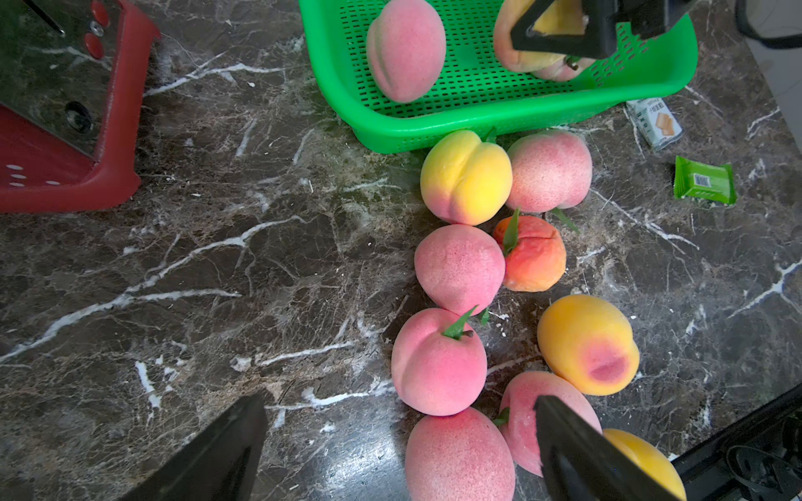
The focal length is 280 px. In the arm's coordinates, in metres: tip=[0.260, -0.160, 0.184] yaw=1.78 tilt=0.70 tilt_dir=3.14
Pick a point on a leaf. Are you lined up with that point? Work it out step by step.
Leaf: pixel (511, 235)
Going straight down, the gripper lands at: (365, 347)
Gap right in the picture ≈ 0.125 m
Gap up in the picture ≈ 0.094 m
Picture right, in the arm's axes = (cos(yaw), sin(yaw)) = (cos(1.78), sin(1.78)) = (-0.208, 0.978)
Picture up, in the arm's axes = (-sin(yaw), cos(yaw)) = (-0.978, -0.208)
Move = gap right × picture right + gap up × picture up = 0.125 × (-0.208, 0.978) + 0.094 × (-0.978, -0.208) = (-0.118, 0.103) m
Goal = tip + move = (0.260, -0.160) + (-0.118, 0.103) = (0.142, -0.057) m
Length of the move = √((-0.118)² + 0.103²) = 0.157 m
Lined up (within 0.02 m)? 0.157 ≥ 0.02, so no
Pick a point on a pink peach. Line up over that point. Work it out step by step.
Pink peach: pixel (458, 463)
Going straight down, the gripper lands at: (365, 347)
Gap right in the picture ≈ 0.062 m
Gap up in the picture ≈ -0.067 m
Picture right, in the arm's axes = (cos(yaw), sin(yaw)) = (cos(1.78), sin(1.78)) = (-0.208, 0.978)
Picture up, in the arm's axes = (-sin(yaw), cos(yaw)) = (-0.978, -0.208)
Move = gap right × picture right + gap up × picture up = 0.062 × (-0.208, 0.978) + (-0.067) × (-0.978, -0.208) = (0.053, 0.075) m
Goal = tip + move = (0.260, -0.160) + (0.053, 0.075) = (0.313, -0.085) m
Length of the move = √(0.053² + 0.075²) = 0.092 m
Lined up already (within 0.02 m)? 0.092 ≥ 0.02, so no
